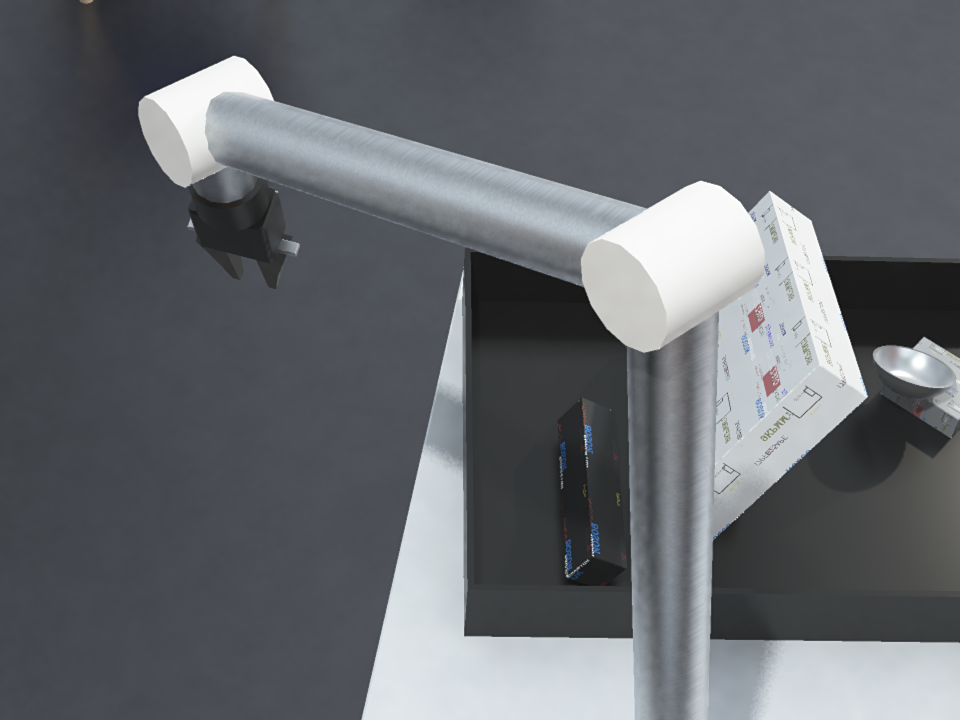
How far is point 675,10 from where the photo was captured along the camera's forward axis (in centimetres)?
326.9

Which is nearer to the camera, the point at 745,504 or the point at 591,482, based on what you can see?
the point at 745,504

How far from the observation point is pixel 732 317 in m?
1.478

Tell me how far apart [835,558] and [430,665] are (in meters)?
0.387

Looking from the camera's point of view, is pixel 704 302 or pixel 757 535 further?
pixel 757 535

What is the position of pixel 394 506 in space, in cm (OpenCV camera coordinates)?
(-12.8, 22.0, 246.2)

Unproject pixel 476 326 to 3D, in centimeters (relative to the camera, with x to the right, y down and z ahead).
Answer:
(-0.4, -3.4, 166.6)

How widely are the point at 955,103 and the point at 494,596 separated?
2.069m

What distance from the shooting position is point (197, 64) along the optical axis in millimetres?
3099

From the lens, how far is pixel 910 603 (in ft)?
4.599

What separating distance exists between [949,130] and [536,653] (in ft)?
6.442

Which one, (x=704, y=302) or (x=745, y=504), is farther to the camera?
(x=745, y=504)

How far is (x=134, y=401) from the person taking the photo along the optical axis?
2.570 meters

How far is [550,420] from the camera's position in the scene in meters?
1.591

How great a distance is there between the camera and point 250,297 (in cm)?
272.2

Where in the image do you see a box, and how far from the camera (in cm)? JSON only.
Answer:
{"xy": [591, 494], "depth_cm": 147.2}

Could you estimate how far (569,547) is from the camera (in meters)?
1.466

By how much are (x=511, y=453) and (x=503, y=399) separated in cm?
6.6
